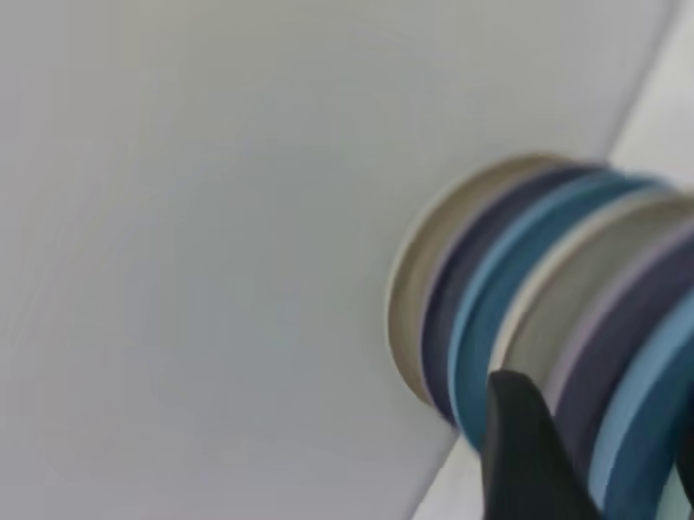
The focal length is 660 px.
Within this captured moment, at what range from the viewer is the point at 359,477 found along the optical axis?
0.577m

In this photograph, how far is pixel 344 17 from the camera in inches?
16.09

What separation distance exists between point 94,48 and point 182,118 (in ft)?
0.190

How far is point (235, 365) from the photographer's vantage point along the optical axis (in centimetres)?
46.4

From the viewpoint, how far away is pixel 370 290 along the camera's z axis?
1.630 ft

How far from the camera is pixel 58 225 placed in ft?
1.216

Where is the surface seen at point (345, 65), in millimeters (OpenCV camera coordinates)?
(-6, -127, 418)

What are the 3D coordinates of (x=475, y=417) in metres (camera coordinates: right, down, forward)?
(0.060, 0.075, 0.332)

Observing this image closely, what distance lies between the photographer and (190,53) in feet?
1.203

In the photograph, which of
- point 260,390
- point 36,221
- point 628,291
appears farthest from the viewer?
point 260,390

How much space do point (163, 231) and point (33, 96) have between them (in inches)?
3.97

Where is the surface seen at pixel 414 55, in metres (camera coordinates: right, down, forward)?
(0.040, -0.140, 0.439)

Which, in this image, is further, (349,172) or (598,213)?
(349,172)

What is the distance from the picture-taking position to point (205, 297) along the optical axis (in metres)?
0.431

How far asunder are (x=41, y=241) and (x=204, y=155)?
0.102 m

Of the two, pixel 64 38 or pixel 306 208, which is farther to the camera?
pixel 306 208

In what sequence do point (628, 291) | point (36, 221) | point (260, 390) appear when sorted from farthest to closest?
point (260, 390) > point (36, 221) > point (628, 291)

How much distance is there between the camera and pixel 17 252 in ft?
1.204

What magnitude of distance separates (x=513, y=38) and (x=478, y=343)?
249 mm

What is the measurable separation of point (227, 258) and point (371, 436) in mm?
222

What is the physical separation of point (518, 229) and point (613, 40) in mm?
261

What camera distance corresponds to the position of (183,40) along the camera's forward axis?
1.187 feet
